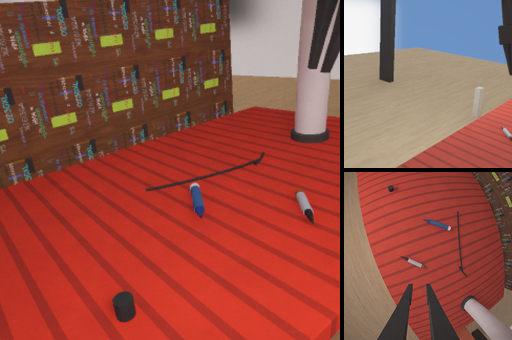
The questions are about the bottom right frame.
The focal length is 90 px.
the marker seen at (413, 262) camera distance (cm) ... 33.1
camera depth of the cap seen at (390, 188) (cm) ... 28.1
pixel (375, 212) z-depth (cm) ... 29.9
Euclidean the cap seen at (390, 188)–pixel (375, 212) (cm) ... 11.9
range to pixel (345, 227) (cm) ... 76.7
sensor-to-pixel (436, 181) distance (cm) ... 34.0
range to pixel (377, 321) (cm) ... 92.7
